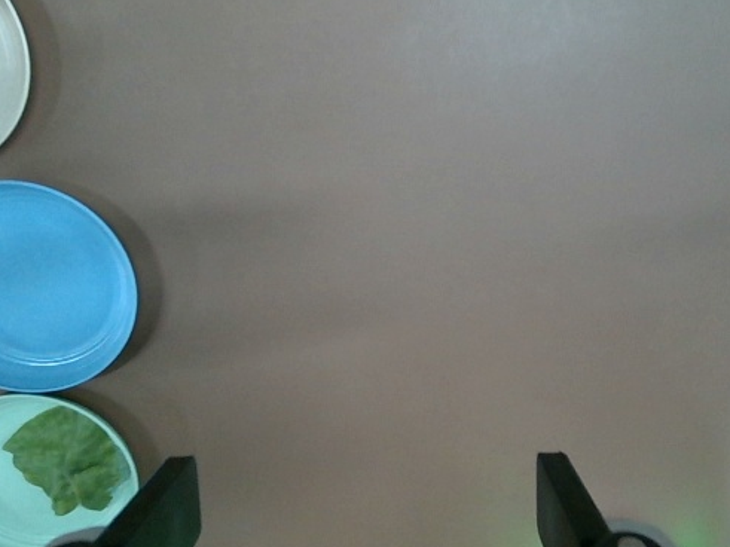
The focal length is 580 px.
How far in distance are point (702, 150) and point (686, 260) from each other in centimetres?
11.1

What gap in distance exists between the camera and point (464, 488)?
24.84 inches

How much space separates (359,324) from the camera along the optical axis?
574mm

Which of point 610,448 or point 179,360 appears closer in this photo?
point 179,360

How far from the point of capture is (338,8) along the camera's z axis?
0.490 m

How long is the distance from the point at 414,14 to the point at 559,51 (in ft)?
0.448

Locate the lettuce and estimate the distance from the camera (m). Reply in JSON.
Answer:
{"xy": [69, 457], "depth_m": 0.581}

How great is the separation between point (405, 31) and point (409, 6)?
21 millimetres

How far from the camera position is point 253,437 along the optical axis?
0.607 meters

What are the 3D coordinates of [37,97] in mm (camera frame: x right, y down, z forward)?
(-282, -153, 509)

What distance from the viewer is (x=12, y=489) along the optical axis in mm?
604

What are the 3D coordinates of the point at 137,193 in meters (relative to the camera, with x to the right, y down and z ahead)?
(-0.206, -0.073, 0.534)

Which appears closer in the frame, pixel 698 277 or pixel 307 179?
pixel 307 179

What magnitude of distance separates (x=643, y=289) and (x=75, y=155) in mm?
556

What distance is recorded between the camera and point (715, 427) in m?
0.618

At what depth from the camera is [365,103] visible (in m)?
0.513

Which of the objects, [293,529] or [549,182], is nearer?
[549,182]

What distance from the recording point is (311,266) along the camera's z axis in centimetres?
55.6
